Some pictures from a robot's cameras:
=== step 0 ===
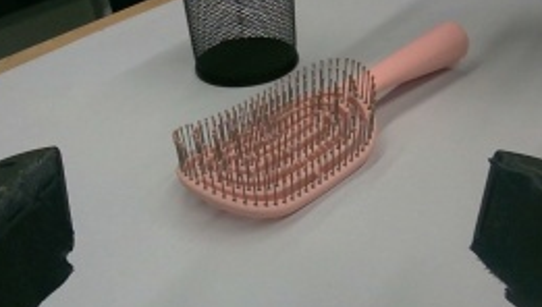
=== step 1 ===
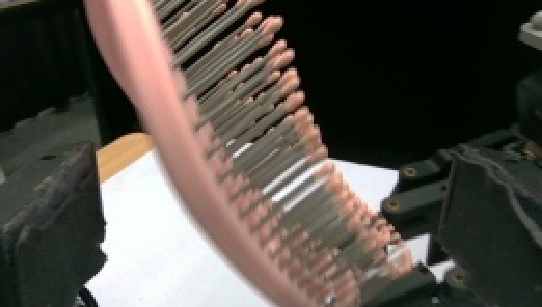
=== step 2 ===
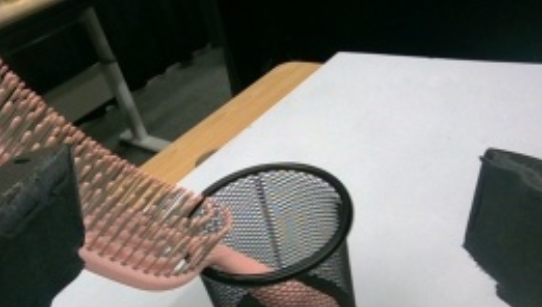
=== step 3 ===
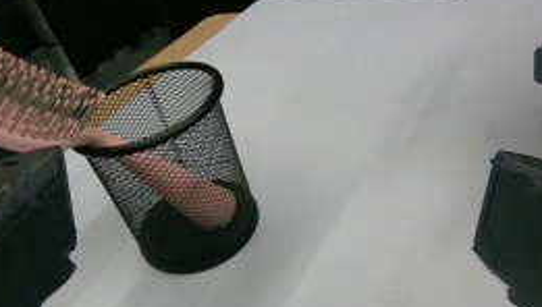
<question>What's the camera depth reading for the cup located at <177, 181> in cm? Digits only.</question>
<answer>23.1</answer>
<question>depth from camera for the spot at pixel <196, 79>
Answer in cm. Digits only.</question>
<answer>26.9</answer>
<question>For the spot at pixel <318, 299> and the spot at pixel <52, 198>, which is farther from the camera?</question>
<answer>spot at pixel <318, 299></answer>
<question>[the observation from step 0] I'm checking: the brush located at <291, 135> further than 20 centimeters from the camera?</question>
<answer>Yes</answer>
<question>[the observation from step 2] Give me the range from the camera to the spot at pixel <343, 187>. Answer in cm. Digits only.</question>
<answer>23.2</answer>
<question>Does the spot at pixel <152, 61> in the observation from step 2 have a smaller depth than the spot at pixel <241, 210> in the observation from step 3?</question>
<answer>No</answer>
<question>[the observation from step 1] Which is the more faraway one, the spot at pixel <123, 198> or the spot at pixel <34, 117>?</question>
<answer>spot at pixel <34, 117></answer>
